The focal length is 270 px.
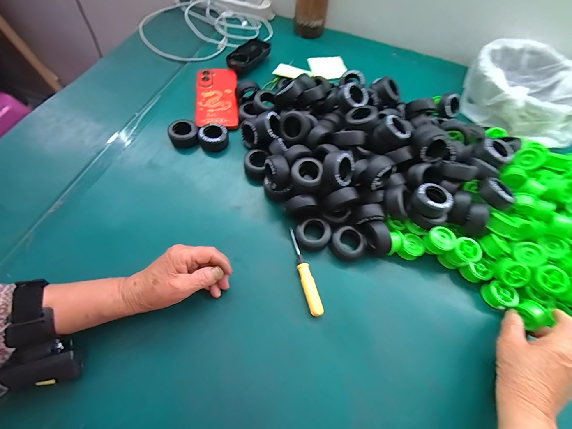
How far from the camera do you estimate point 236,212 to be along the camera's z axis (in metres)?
0.407

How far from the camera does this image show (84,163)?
0.423 meters

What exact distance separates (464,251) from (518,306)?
97mm

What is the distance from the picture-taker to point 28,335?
247 millimetres

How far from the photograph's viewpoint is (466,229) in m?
0.379

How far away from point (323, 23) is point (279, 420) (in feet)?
2.568

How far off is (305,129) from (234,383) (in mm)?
353

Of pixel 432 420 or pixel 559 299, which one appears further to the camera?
pixel 559 299

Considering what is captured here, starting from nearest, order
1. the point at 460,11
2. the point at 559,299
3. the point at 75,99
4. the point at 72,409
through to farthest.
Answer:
the point at 72,409
the point at 559,299
the point at 75,99
the point at 460,11

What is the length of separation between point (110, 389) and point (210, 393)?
0.348 feet

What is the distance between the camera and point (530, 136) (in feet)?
1.640

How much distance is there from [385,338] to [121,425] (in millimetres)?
306

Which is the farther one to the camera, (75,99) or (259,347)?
(75,99)

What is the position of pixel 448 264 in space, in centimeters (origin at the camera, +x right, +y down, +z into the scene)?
(23.9, 7.3, 38.9)

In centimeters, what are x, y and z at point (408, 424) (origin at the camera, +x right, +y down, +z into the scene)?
(13.1, 22.6, 28.5)

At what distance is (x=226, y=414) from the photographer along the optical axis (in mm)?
293

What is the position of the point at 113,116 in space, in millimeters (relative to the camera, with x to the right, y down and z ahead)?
(-298, -169, 459)

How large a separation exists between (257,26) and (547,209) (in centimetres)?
68.8

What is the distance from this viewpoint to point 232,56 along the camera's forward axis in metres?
0.542

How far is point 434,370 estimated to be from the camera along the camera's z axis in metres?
0.323

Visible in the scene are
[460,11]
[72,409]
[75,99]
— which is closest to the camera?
[72,409]

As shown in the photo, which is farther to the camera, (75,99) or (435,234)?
(75,99)

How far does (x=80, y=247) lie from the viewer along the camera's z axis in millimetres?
371
